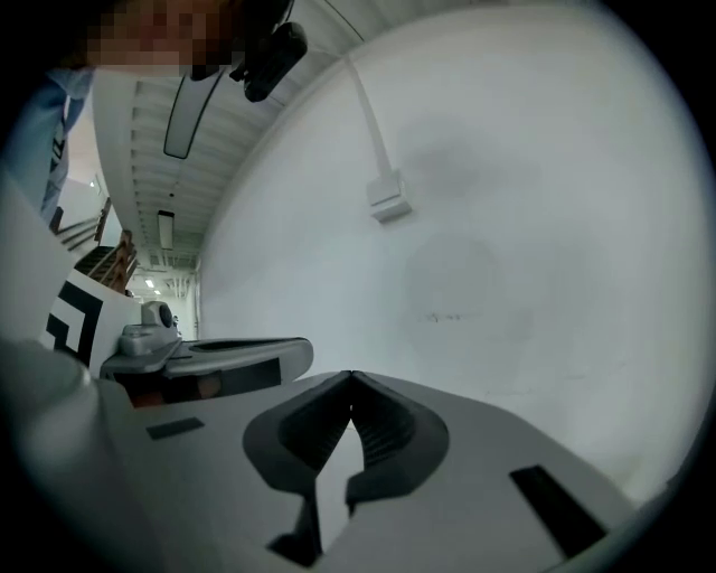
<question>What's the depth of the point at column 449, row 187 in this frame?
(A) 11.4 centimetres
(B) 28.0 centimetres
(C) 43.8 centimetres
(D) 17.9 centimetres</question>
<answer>(B)</answer>
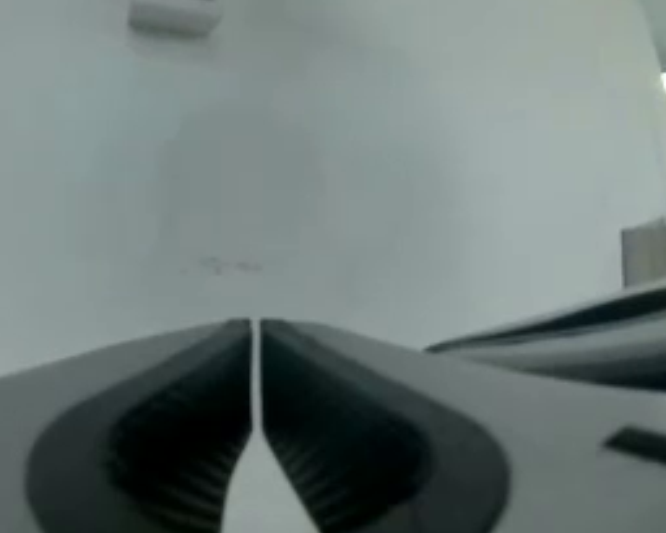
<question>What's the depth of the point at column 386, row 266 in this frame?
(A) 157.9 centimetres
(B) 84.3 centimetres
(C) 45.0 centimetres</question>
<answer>(C)</answer>
